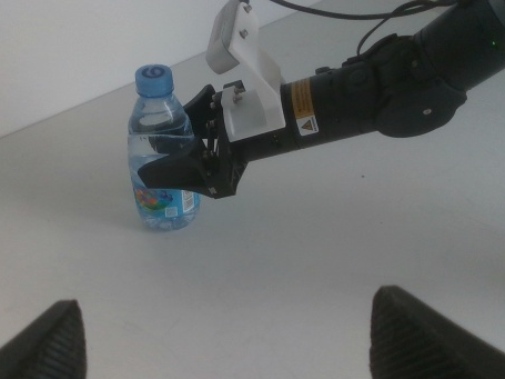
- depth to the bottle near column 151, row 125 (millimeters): 426
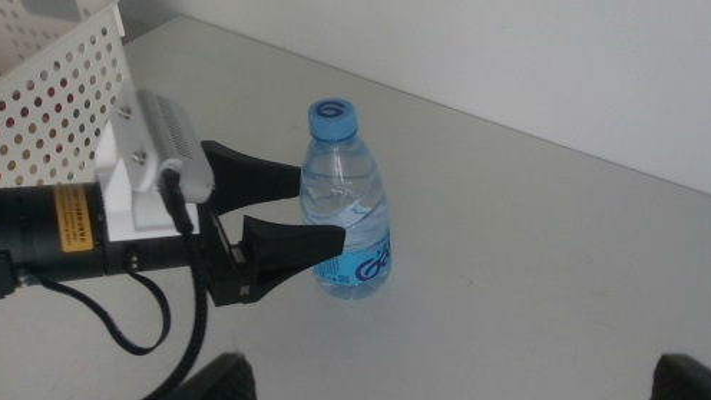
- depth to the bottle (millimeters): 458
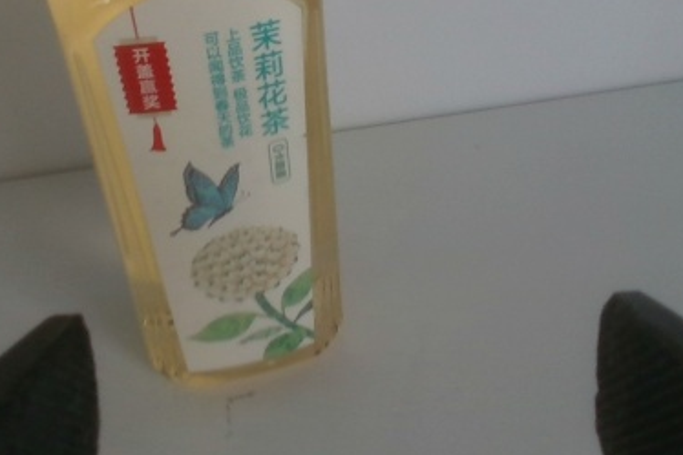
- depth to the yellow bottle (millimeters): 207
